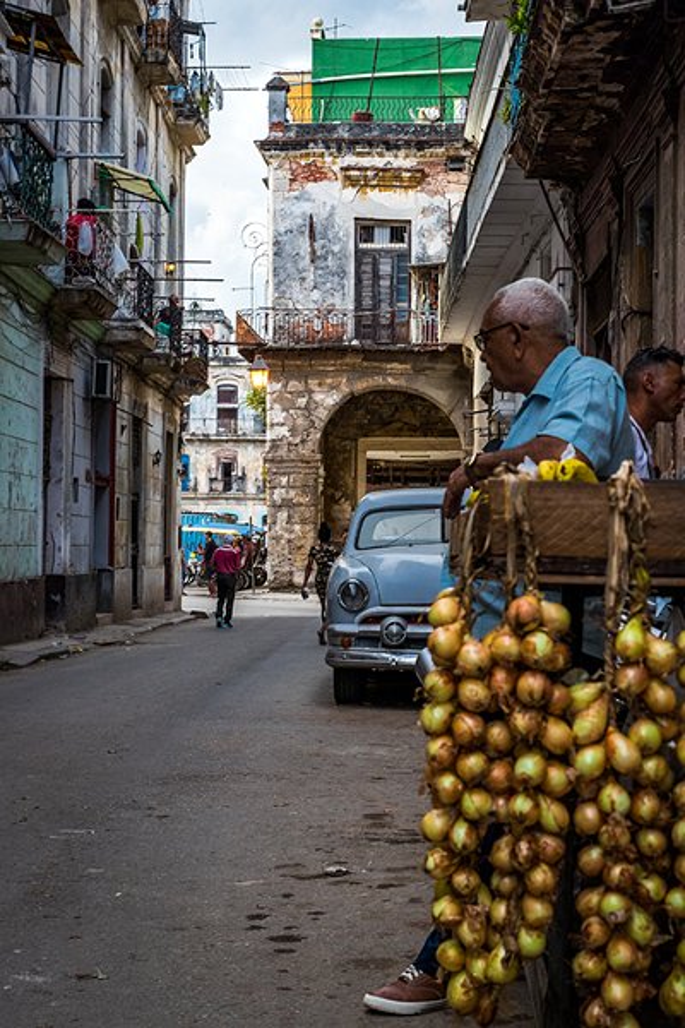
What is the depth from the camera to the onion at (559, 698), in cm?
255.1
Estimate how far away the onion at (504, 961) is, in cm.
255.7
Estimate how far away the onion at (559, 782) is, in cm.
251.0
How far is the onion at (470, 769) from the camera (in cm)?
258.6
